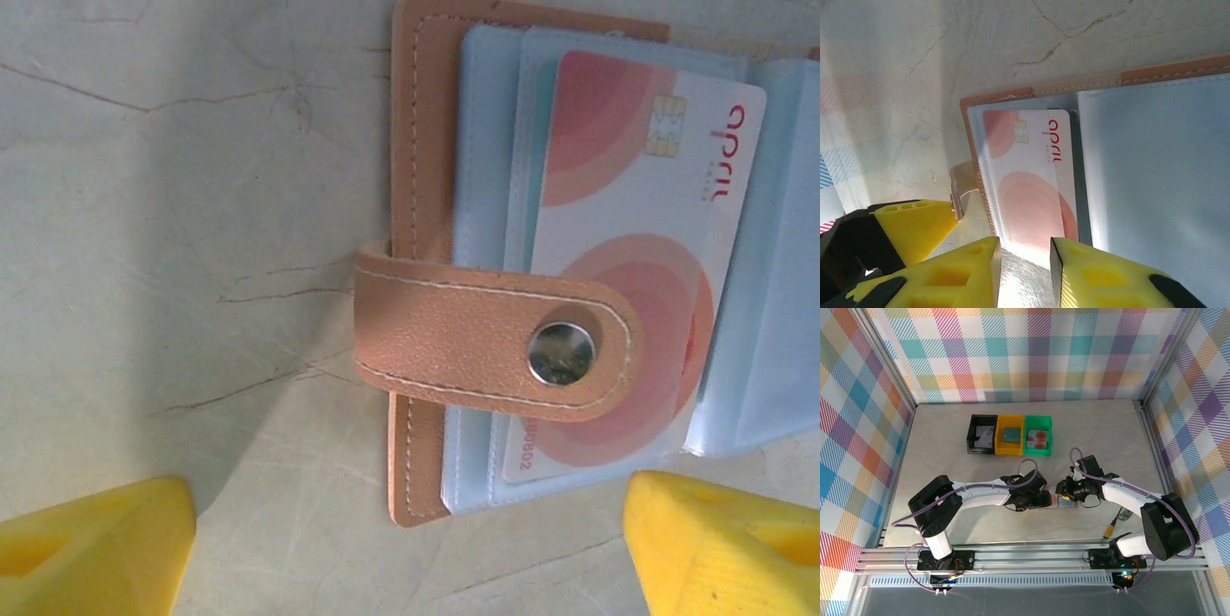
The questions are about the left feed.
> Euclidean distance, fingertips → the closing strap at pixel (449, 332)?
3.6 cm
